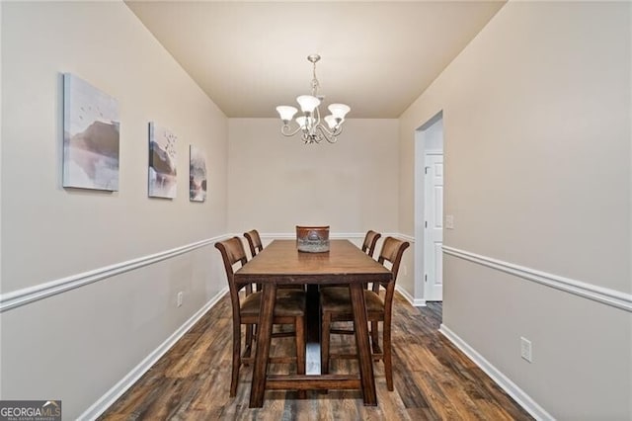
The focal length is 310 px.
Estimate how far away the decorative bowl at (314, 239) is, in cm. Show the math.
Endpoints: (296, 239), (329, 239)
Real size ≈ 25.8 cm
Size in pixels = 329 - 296 = 33 px
Distance from the camera = focal length · real size / size in pixels = 310 · 25.8 / 33 = 242.4 cm
